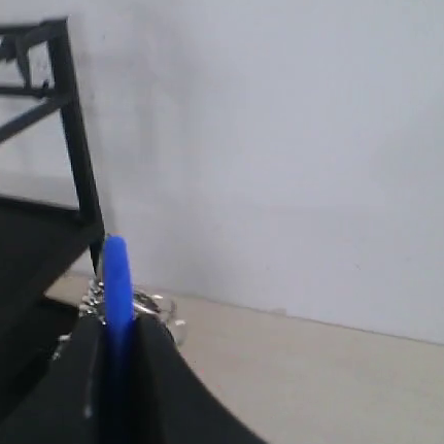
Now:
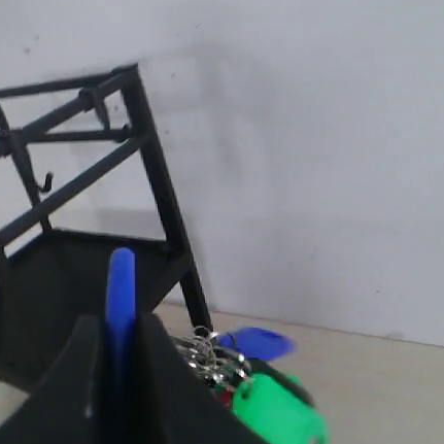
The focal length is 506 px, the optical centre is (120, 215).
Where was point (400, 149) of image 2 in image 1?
[296, 139]
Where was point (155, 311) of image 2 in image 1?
[69, 277]
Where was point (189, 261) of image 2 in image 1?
[98, 230]
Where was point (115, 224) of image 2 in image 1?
[36, 189]
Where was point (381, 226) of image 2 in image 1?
[276, 208]
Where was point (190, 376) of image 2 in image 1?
on the gripper
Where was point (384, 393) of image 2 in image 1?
[265, 358]
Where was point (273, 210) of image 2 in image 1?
[184, 187]
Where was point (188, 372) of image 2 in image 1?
on the gripper
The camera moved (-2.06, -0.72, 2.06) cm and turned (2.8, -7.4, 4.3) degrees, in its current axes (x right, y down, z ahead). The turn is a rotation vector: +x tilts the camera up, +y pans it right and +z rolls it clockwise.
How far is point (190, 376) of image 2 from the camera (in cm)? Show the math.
In image 1: it moves with the camera, so can't triangulate
Depth by eye ≈ 8.8 cm
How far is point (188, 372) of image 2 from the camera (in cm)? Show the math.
In image 1: it moves with the camera, so can't triangulate
Depth by eye ≈ 9.0 cm
